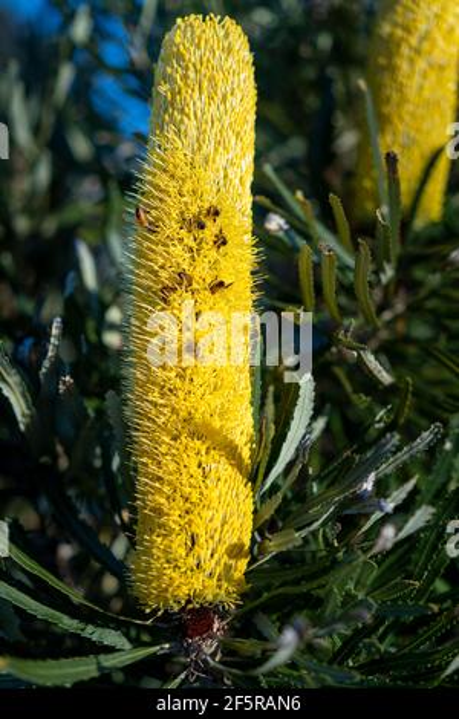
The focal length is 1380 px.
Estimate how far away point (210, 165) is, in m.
0.547
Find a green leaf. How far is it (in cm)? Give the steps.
Location: (58, 583)
Edge pixels: (9, 553), (146, 624)
Size in pixels = √((146 − 9)² + (624 − 553)²) = 154 px
Physical size ≈ 6.4 cm
Depth = focal length × physical size ÷ size in pixels = 1380 × 6.4 ÷ 154 = 57.4 cm
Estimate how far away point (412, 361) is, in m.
0.750
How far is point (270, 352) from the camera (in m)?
0.656
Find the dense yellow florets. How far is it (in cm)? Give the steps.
Location: (214, 282)
Edge pixels: (187, 603), (201, 20)
Size in pixels = √((201 − 187)² + (603 − 20)²) = 583 px
Physical size ≈ 23.3 cm
Depth = focal length × physical size ÷ size in pixels = 1380 × 23.3 ÷ 583 = 55.2 cm
